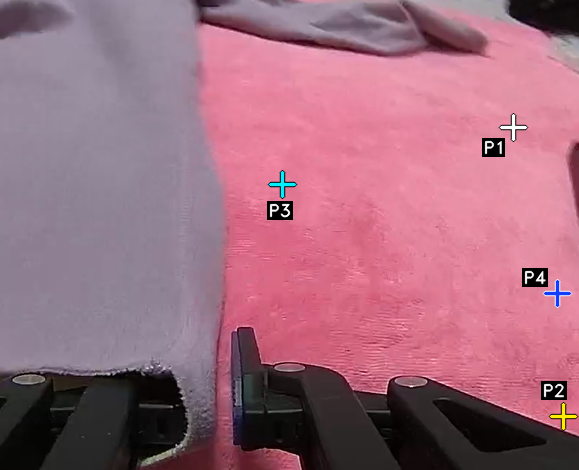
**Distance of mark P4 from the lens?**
21.9 cm.

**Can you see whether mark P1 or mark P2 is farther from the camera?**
Mark P1.

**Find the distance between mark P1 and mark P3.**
20.6 cm.

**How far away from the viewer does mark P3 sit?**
23.7 cm.

